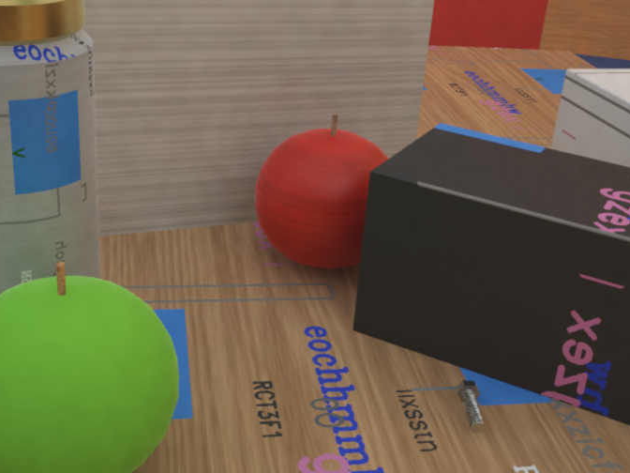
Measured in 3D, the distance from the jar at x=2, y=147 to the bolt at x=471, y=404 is 19 centimeters.
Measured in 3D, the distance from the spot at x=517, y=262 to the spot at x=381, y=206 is 6 centimeters.
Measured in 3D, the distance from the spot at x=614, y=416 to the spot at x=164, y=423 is 18 centimeters.
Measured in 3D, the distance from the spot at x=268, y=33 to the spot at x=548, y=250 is 19 centimeters.
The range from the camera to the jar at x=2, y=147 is 29 centimeters.
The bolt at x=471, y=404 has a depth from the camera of 34 centimeters.
